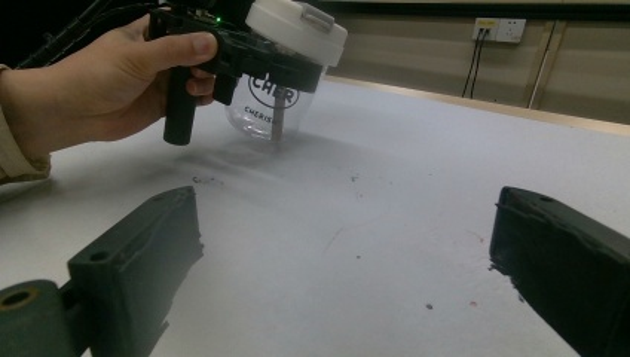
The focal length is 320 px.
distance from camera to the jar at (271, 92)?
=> 257 mm.
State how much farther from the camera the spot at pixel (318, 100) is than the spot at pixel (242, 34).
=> 200 mm.
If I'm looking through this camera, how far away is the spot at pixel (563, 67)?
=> 1183 mm.
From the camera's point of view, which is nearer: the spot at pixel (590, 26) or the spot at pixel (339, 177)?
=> The spot at pixel (339, 177).
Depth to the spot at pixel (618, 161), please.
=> 276 mm.
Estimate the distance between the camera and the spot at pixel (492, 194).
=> 240 mm.
